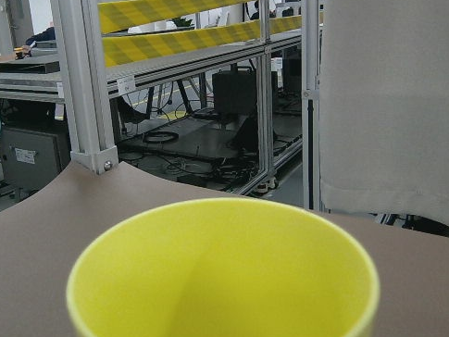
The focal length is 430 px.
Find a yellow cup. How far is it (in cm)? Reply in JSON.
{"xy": [216, 269], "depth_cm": 16.1}
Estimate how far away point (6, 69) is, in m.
1.750
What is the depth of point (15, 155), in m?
2.053
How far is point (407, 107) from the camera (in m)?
0.811
